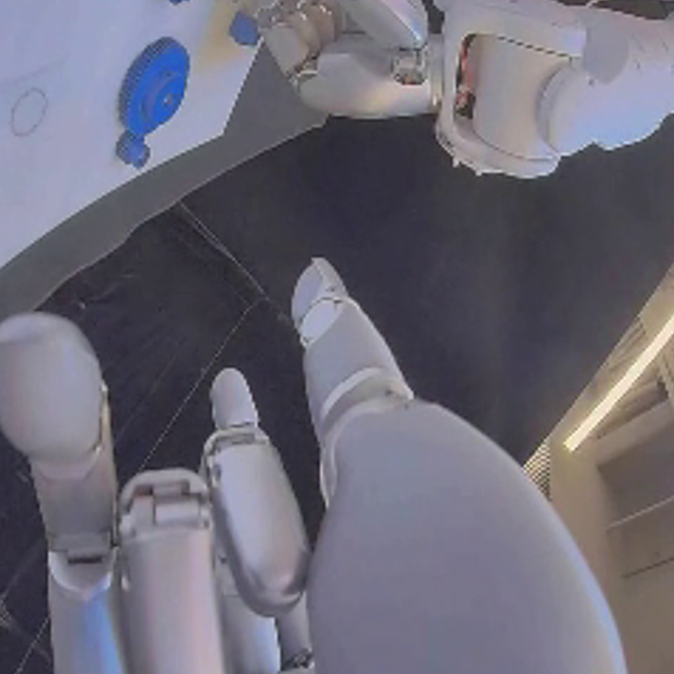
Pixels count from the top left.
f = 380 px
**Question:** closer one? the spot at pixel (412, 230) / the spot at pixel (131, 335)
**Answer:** the spot at pixel (131, 335)

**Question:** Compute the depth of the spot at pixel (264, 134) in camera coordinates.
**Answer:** 55.1 cm

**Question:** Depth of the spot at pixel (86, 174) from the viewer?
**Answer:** 24.2 cm

